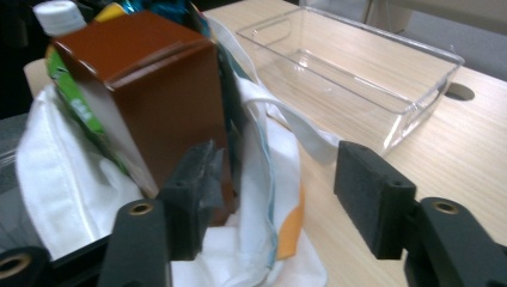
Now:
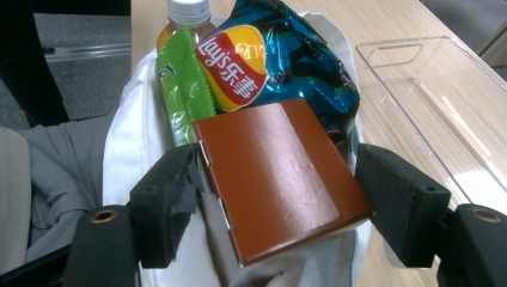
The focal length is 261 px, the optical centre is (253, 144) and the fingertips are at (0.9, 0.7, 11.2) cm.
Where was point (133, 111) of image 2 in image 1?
[39, 125]
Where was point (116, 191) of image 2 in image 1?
[39, 191]
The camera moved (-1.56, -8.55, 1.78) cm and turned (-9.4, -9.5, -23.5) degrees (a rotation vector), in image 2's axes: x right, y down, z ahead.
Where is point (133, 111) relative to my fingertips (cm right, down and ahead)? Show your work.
Match in image 1: (39, 125)
Lens distortion: small
Corrected for the turn = (39, 125) rotated by (9.4, 9.5, 23.5) degrees = (125, 15)
Disparity in y = 15 - 111 = -96 px
Pixels from centre = 15 - 144 = -129 px
Depth = (focal length · move down - pixels from centre · move ahead) / disparity = (261 · (-8.55) - (-129) · 1.78) / (-96) = (-2231.55 - (-229.62)) / (-96) = -2001.93 / (-96) = 20.9 cm
Right of the camera = (x - centre x) · depth / focal length = (133 - 253) · 20.9 / 261 = -9.6 cm
Down from the camera = (y - centre y) · depth / focal length = (111 - 144) · 20.9 / 261 = -2.6 cm
Offset = (right, down, depth) - fingertips = (-9.6, -2.6, 20.9) - (0.9, 0.7, 11.2) = (-10.5, -3.3, 9.7) cm
Would the fingertips close on that exact spot? no
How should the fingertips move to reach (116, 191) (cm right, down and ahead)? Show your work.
Match in image 1: (39, 191)
Lens distortion: small
Corrected for the turn = (39, 191) rotated by (9.4, 9.5, 23.5) degrees = (108, 74)
Disparity in y = 74 - 191 = -117 px
Pixels from centre = 74 - 144 = -70 px
Depth = (focal length · move down - pixels from centre · move ahead) / disparity = (261 · (-8.55) - (-70) · 1.78) / (-117) = (-2231.55 - (-124.6)) / (-117) = -2106.95 / (-117) = 18.0 cm
Right of the camera = (x - centre x) · depth / focal length = (116 - 253) · 18.0 / 261 = -9.4 cm
Down from the camera = (y - centre y) · depth / focal length = (191 - 144) · 18.0 / 261 = 3.2 cm
Offset = (right, down, depth) - fingertips = (-9.4, 3.2, 18.0) - (0.9, 0.7, 11.2) = (-10.3, 2.5, 6.8) cm
Would the fingertips close on that exact spot? no
